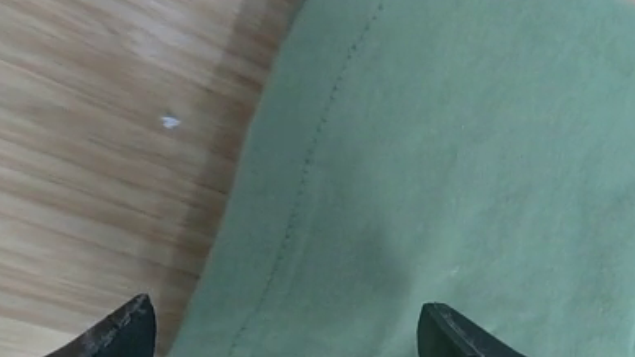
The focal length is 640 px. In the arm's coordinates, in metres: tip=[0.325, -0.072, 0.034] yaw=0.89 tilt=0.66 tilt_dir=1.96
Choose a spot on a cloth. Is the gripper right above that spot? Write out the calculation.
Cloth: at (487, 139)
Where the gripper would land: (263, 280)
Offset right in the image ≈ 0.064 m
Offset up in the image ≈ 0.034 m
Image right, in the arm's axes = (cos(yaw), sin(yaw)) = (cos(0.89), sin(0.89)) = (0.629, 0.777)
Image up, in the arm's axes = (-sin(yaw), cos(yaw)) = (-0.777, 0.629)
Move = offset right * image right + offset up * image up = 0.064 * (0.629, 0.777) + 0.034 * (-0.777, 0.629) = (0.014, 0.071) m
Goal = tip + move = (0.325, -0.072) + (0.014, 0.071) = (0.339, -0.001) m
Distance to move = sqrt(0.014^2 + 0.071^2) = 0.072 m
Lined up (within 0.02 m)? 0.072 >= 0.02, so no
